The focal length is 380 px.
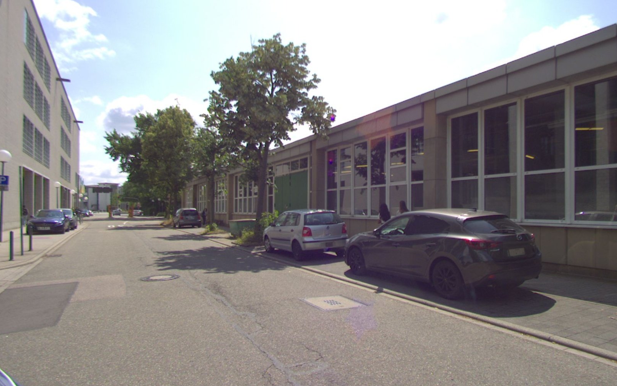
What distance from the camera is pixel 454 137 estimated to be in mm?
11955

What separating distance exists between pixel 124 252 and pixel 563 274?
13181 mm

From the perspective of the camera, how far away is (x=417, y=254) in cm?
677

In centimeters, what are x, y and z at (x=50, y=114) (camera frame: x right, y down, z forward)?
(-3096, -917, 4777)

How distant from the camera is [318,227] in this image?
11.0 meters

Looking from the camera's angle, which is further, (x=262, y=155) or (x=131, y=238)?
(x=131, y=238)

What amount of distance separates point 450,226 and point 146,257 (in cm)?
964

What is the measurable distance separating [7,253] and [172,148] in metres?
22.7

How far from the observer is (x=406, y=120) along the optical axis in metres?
12.4

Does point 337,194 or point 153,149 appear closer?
point 337,194

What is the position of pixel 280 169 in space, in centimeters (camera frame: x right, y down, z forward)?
(-166, -133, 2303)

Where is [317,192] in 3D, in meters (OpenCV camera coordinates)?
(0.46, -0.03, 18.13)

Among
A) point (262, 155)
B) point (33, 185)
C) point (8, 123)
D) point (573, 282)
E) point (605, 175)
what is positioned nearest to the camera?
point (573, 282)

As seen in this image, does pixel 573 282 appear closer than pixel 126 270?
Yes

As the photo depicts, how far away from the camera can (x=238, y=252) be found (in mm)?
14072

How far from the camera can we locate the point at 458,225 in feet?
20.1

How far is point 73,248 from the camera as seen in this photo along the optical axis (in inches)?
613

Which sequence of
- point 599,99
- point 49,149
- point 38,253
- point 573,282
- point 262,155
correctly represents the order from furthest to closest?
point 49,149 > point 262,155 > point 38,253 > point 599,99 > point 573,282

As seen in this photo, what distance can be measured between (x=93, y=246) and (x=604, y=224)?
1735 cm

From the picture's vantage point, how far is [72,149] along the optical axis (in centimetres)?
7756

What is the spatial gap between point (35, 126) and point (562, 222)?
142 feet

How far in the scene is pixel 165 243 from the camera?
16.9 metres

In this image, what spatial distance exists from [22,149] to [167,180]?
11332 millimetres
